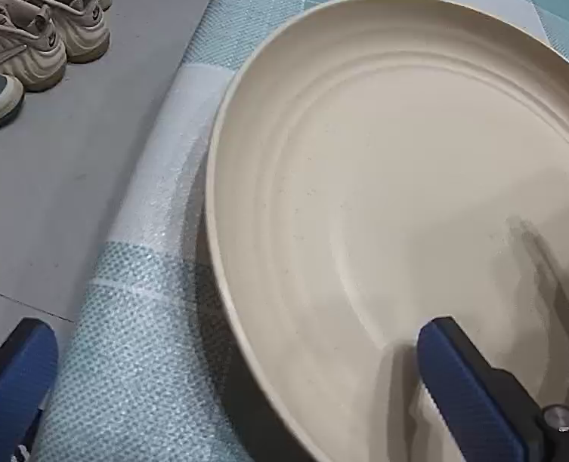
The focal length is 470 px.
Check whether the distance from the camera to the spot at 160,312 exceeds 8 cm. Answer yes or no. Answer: Yes.
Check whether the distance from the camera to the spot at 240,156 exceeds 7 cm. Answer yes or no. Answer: Yes.
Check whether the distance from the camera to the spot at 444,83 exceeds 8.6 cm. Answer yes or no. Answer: Yes.
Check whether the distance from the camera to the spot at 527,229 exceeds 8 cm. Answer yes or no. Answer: Yes.
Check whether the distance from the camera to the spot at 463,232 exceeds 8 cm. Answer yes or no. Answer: Yes.
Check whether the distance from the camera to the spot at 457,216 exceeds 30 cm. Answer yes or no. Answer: No.
